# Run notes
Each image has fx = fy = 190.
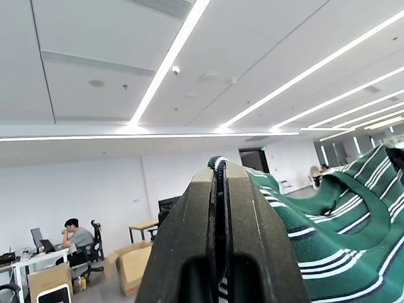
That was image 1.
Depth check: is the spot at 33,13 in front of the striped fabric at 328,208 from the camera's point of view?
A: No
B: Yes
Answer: A
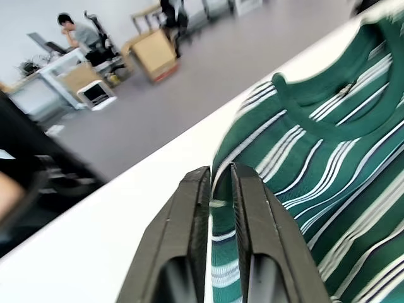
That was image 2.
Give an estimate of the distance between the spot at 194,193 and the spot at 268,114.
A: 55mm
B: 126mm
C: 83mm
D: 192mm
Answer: C
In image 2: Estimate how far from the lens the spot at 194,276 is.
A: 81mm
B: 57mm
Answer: B
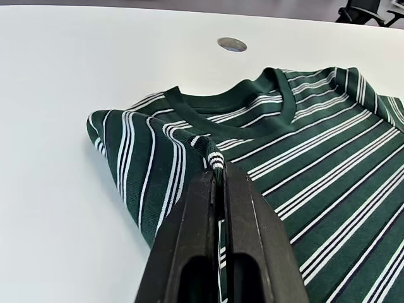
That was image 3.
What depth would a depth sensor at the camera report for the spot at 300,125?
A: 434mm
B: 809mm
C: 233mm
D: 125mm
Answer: C
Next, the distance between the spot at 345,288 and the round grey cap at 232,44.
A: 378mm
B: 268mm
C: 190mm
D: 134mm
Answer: A
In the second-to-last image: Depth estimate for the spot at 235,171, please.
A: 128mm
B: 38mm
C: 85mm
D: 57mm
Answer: C
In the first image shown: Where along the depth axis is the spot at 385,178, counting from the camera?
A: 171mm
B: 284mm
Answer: A
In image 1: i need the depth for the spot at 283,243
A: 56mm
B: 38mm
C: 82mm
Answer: A
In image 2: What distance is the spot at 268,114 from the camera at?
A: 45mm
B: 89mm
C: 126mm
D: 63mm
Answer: C
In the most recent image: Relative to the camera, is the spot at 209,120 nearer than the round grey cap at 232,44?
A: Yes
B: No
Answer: A
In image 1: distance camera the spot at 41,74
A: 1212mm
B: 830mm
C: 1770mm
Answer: C
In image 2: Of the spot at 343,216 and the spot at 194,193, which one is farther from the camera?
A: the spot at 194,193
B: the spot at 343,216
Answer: B
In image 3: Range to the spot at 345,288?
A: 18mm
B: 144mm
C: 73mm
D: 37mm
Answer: B
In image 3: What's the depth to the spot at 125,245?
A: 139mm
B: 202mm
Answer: A
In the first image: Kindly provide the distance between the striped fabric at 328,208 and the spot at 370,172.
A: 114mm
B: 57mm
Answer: B
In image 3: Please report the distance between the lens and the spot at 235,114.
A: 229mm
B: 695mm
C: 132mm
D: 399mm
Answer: A
